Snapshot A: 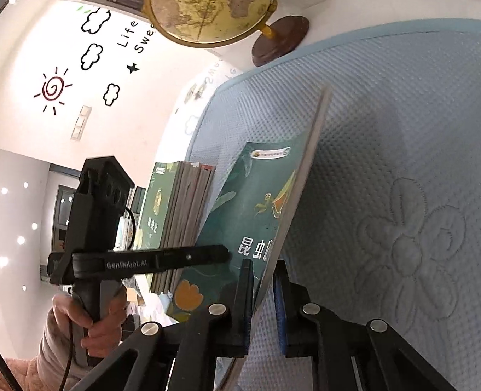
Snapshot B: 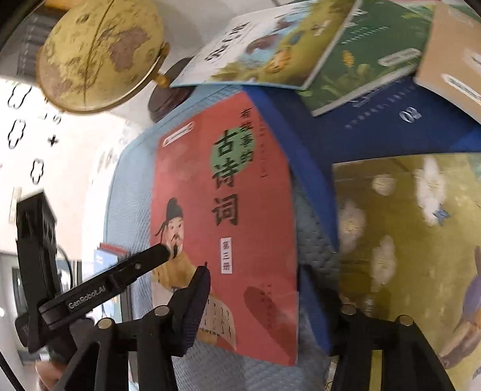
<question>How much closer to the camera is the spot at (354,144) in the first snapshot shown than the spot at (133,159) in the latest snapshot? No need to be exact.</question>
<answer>0.16 metres</answer>
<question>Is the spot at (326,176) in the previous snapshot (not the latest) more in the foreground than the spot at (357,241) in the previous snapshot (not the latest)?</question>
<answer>no</answer>
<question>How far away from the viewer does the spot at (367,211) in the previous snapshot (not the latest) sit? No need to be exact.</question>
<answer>0.14 metres</answer>
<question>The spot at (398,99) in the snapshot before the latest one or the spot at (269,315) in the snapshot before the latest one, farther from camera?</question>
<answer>the spot at (269,315) in the snapshot before the latest one</answer>
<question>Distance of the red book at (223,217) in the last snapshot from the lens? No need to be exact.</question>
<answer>0.16 metres</answer>
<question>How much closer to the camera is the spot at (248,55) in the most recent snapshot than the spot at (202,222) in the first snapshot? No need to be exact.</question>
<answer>0.15 metres</answer>
